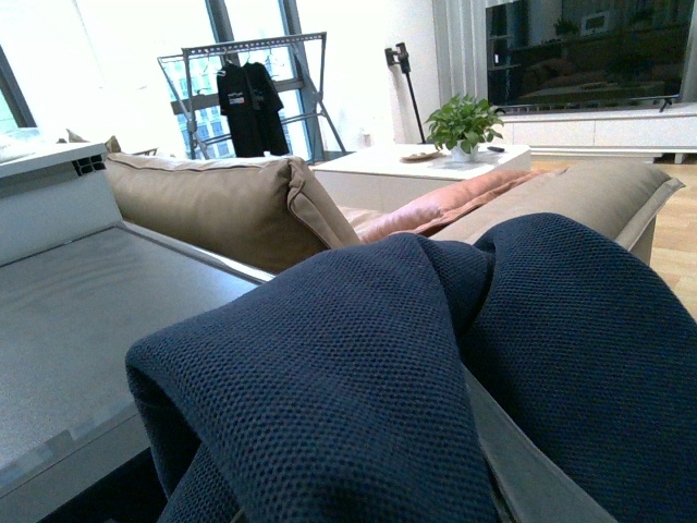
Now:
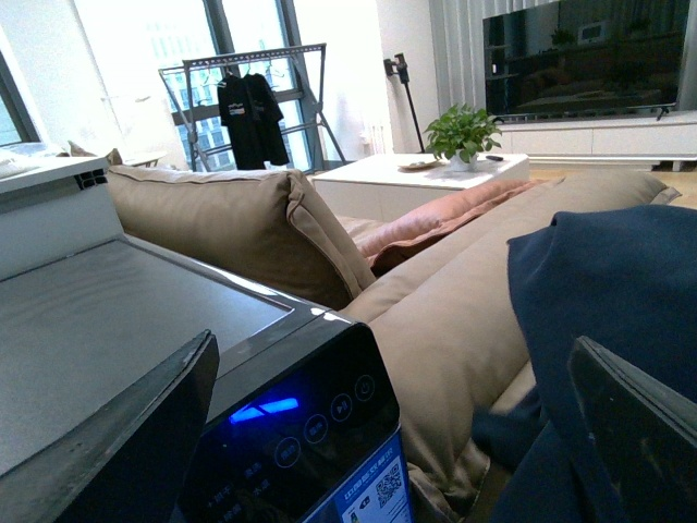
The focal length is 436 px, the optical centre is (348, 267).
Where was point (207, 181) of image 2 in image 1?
[206, 168]
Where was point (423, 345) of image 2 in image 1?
hidden
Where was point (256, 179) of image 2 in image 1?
[256, 166]
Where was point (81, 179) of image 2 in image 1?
[79, 165]
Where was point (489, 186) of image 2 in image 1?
[490, 177]
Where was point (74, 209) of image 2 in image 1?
[72, 196]
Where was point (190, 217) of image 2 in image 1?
[189, 205]
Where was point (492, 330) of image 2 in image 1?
hidden
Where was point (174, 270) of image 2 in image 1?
[174, 257]
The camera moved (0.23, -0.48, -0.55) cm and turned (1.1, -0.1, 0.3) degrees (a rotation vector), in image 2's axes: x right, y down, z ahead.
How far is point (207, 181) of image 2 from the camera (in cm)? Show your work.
In image 1: (206, 168)
Lens distortion: small
Without the rotation = (206, 168) rotated by (-1.1, 0.1, -0.3) degrees = (207, 178)
Shift in y = 178 - 181 = -3 px, too small to triangulate
Depth ≈ 82.7 cm
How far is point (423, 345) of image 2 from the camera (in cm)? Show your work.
In image 1: hidden, so can't triangulate
Depth ≈ 48.3 cm
